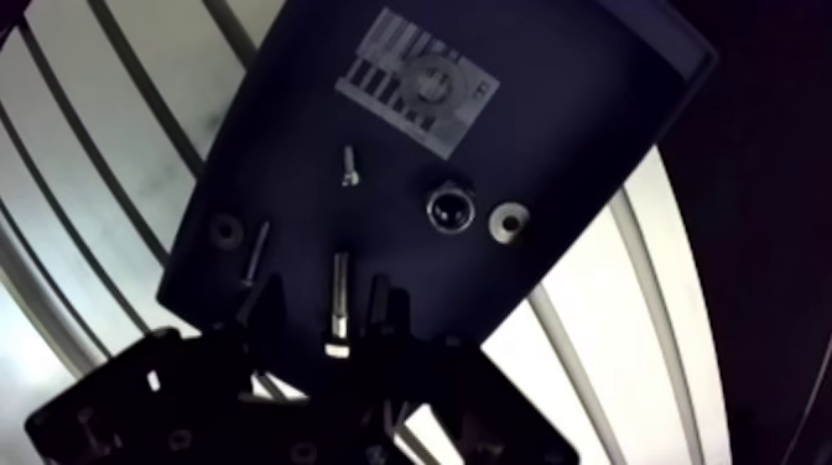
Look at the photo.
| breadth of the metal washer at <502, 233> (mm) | 17 |
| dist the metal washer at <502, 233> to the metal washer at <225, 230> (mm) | 118 |
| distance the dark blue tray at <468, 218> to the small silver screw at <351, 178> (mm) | 46 |
